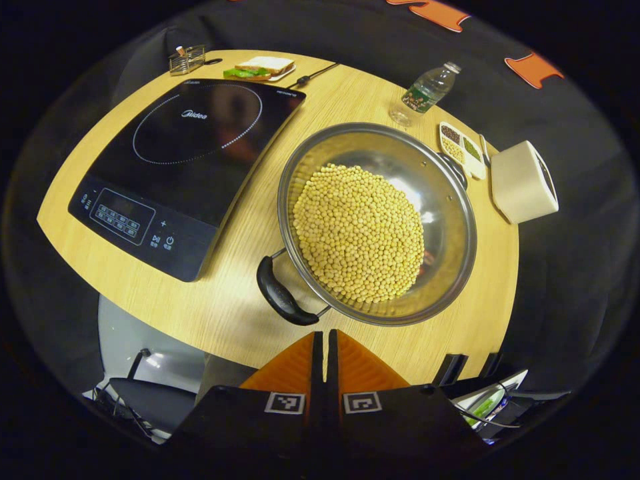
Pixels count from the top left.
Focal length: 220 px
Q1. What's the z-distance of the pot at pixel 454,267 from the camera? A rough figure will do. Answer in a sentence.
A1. The range from the camera to the pot at pixel 454,267 is 8 inches.

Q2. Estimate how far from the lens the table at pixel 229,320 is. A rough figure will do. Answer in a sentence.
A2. From the viewpoint of this photo, the table at pixel 229,320 is 7 inches away.

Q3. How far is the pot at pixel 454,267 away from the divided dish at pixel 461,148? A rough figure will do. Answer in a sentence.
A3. Taking depth into account, the pot at pixel 454,267 and the divided dish at pixel 461,148 are 12 inches apart.

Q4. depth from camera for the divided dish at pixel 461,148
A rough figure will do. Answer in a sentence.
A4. The divided dish at pixel 461,148 has a depth from the camera of 13 inches.

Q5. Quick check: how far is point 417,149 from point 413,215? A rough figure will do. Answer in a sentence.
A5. The actual distance between point 417,149 and point 413,215 is close to 4 inches.

